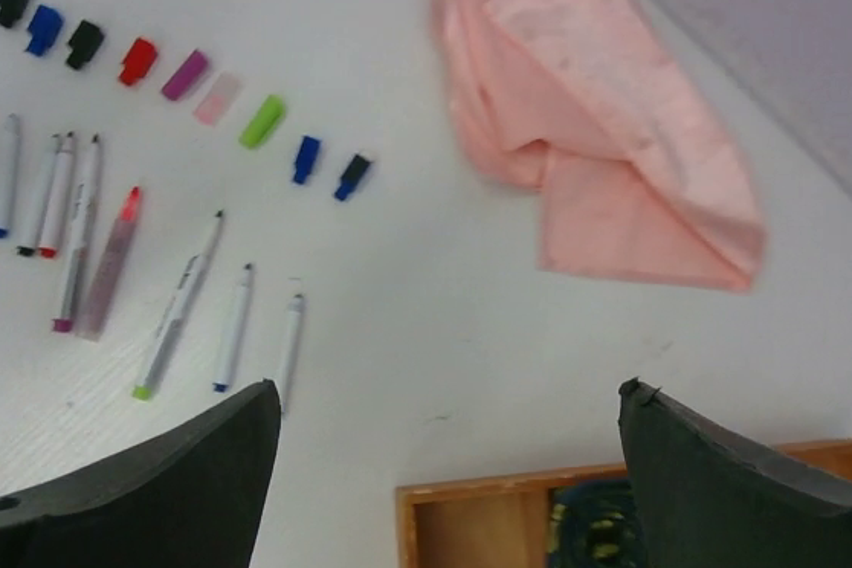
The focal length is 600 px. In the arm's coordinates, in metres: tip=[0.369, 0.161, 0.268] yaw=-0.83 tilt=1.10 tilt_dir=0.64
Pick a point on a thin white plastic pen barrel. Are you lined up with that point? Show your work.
Thin white plastic pen barrel: at (45, 182)
Spot straight below the gripper: (376, 424)
Offset right in the image ≈ -0.218 m
Offset up in the image ≈ 0.152 m
Image right, in the arm's axes = (cos(yaw), sin(yaw)) = (cos(-0.83), sin(-0.83)) = (0.675, -0.738)
Image up, in the arm's axes = (-sin(yaw), cos(yaw)) = (0.738, 0.675)
Move = offset right · image right + offset up · image up = -0.218 · (0.675, -0.738) + 0.152 · (0.738, 0.675) = (-0.035, 0.263) m
Goal = tip + move = (0.369, 0.161) + (-0.035, 0.263) = (0.334, 0.424) m
Length of the move = √((-0.035)² + 0.263²) = 0.265 m
Lined up (within 0.02 m)? 0.265 ≥ 0.02, so no
